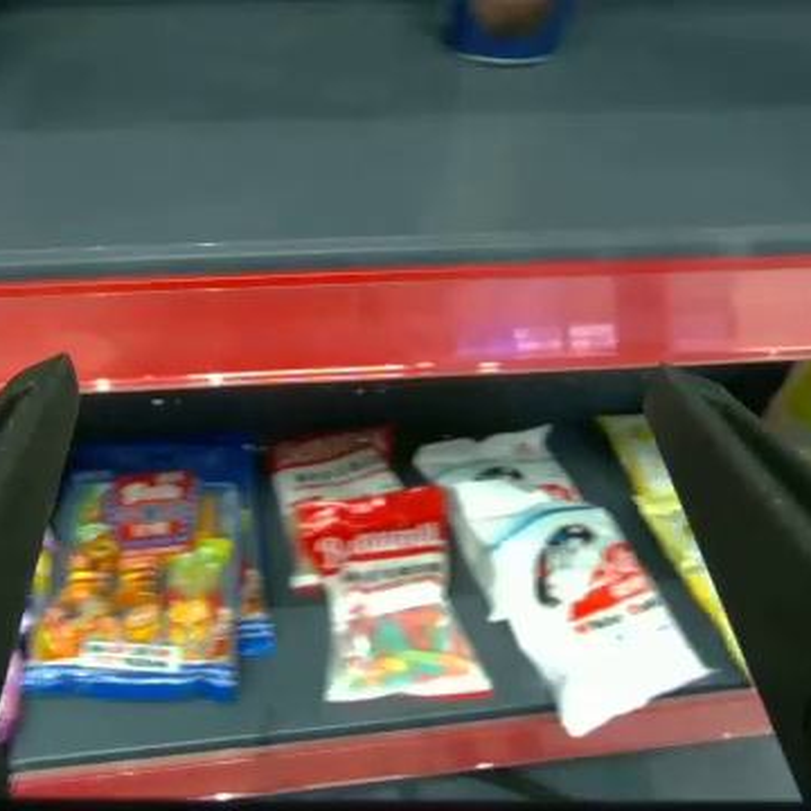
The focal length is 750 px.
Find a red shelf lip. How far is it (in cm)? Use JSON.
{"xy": [314, 327], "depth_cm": 25.8}
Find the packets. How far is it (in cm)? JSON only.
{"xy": [381, 586], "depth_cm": 57.8}
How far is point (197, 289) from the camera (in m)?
0.251
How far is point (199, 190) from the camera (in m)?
0.291
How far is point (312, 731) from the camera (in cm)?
53.1
